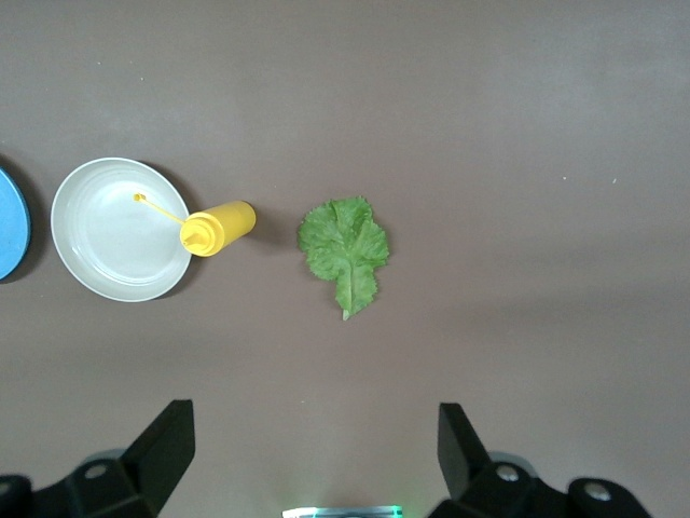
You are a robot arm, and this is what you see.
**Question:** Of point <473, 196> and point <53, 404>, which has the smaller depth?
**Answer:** point <473, 196>

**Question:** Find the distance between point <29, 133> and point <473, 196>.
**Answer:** 24.0 inches

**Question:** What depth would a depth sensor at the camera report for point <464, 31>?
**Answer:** 20.2 inches

